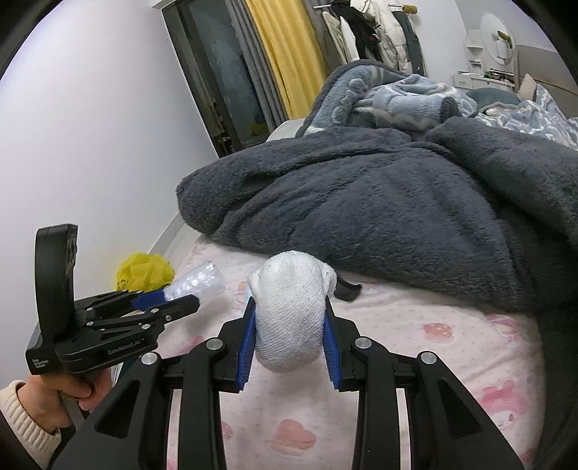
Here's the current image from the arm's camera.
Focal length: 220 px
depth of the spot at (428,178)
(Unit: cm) 19.9 cm
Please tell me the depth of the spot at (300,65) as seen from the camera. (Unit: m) 1.406 m
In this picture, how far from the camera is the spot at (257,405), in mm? 143 mm
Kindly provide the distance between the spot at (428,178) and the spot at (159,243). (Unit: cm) 151.6 cm
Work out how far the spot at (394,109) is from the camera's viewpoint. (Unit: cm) 37.1 cm
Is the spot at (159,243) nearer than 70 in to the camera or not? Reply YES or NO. YES
